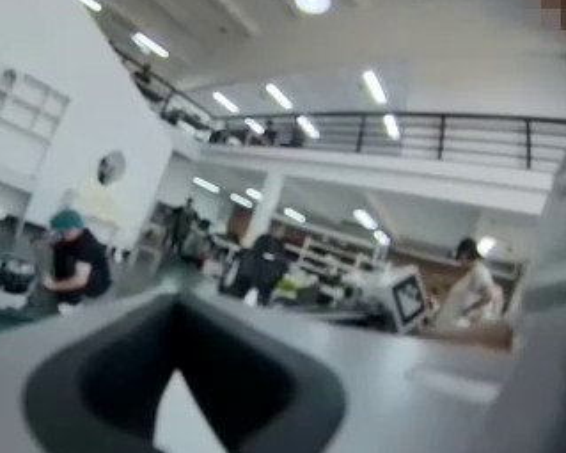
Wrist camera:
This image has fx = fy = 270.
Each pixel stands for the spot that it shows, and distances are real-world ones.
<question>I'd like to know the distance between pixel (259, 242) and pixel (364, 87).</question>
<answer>They're about 537.2 cm apart.</answer>
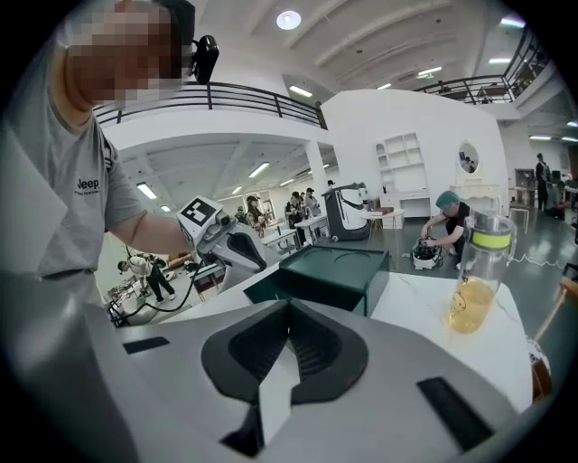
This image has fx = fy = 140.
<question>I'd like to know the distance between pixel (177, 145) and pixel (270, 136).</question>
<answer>They're about 168.9 cm apart.</answer>
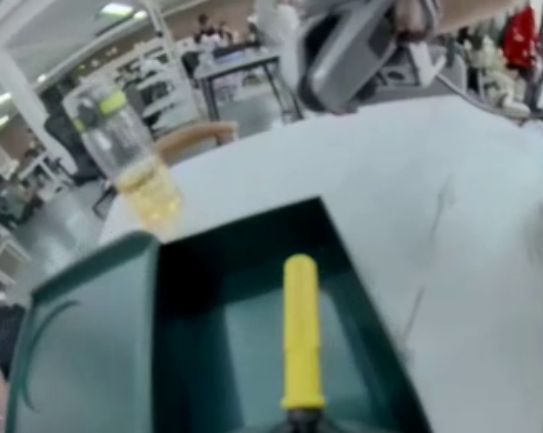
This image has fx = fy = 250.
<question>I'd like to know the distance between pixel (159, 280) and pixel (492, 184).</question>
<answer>They're about 34.4 cm apart.</answer>
